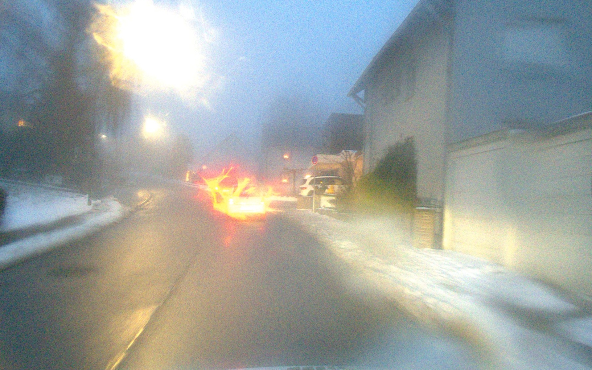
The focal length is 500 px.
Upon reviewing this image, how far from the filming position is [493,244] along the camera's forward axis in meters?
9.53

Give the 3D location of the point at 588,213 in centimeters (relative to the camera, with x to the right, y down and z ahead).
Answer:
(398, 42, 690)

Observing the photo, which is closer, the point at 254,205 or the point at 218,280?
the point at 218,280

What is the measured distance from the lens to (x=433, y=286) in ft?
24.0

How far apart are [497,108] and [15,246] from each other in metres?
12.5

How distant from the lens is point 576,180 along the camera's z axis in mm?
7162

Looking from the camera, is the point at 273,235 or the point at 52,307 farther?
the point at 273,235

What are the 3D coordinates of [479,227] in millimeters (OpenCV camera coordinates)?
(3597, 873, 10007)

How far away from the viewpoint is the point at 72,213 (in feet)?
60.3

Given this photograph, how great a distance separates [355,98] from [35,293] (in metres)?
21.8

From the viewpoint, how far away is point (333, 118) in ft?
109

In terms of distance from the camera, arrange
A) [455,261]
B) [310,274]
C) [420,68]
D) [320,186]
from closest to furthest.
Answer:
[310,274]
[455,261]
[420,68]
[320,186]

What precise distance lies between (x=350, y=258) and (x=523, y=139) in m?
3.94

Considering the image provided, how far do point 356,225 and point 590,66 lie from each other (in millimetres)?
8408

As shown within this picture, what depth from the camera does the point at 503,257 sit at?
910 centimetres

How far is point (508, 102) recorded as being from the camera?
1433 cm

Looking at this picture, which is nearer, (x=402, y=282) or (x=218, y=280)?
(x=402, y=282)

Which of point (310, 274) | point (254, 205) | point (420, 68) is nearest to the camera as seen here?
point (310, 274)

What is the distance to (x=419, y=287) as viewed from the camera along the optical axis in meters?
7.31

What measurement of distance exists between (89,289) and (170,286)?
1.12 m

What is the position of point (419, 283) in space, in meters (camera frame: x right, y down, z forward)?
(1.84, 1.50, 7.73)

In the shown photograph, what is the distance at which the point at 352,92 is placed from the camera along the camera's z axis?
26501 mm

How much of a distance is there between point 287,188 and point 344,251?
48.3 m
